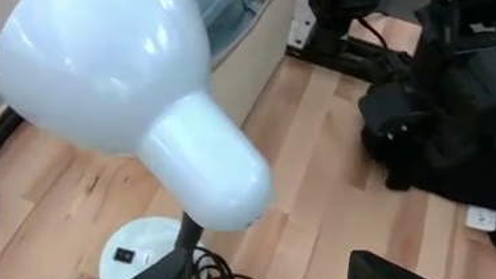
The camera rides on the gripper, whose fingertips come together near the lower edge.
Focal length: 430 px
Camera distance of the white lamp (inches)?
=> About 8.2 inches.
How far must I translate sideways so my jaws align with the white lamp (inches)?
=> Left by 2.9 inches.
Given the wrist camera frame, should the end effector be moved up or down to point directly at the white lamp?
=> Up.
